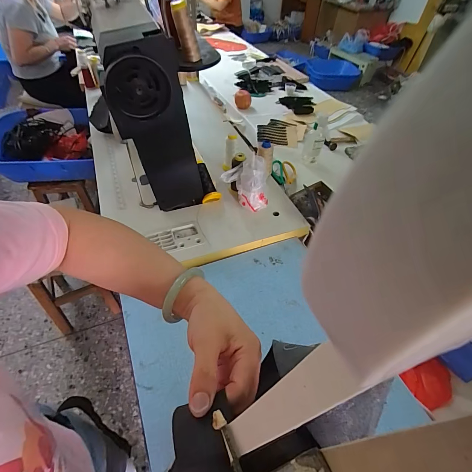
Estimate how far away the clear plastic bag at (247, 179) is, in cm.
82.7
